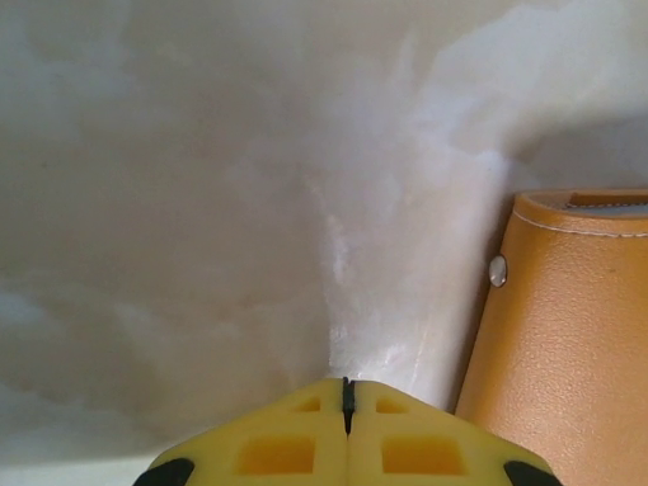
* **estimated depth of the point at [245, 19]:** 2.5 inches
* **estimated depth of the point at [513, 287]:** 3.8 inches
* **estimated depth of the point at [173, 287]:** 3.0 inches
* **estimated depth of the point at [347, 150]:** 3.1 inches
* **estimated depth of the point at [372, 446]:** 2.7 inches
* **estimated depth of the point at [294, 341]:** 3.6 inches
